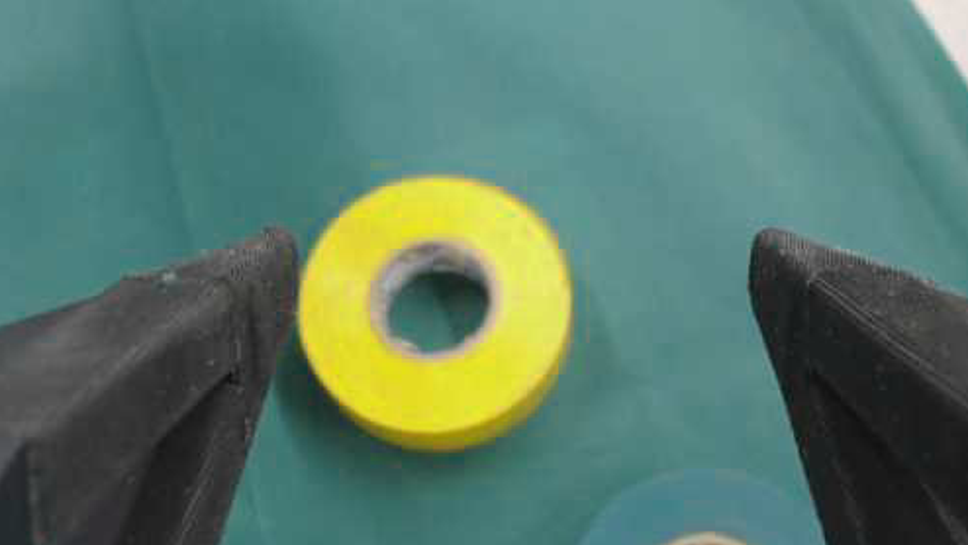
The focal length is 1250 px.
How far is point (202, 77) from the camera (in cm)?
40.2
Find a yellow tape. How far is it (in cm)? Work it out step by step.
Location: (455, 398)
Edge pixels: (435, 177), (435, 449)
Apparent size = 449 − 177 = 272 px
Actual size ≈ 7.8 cm
Distance = focal length × actual size ÷ apparent size = 1250 × 7.8 ÷ 272 = 35.8 cm
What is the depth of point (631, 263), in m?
0.367
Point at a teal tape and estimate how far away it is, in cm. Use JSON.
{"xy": [694, 510], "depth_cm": 31.7}
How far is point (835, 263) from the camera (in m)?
0.144
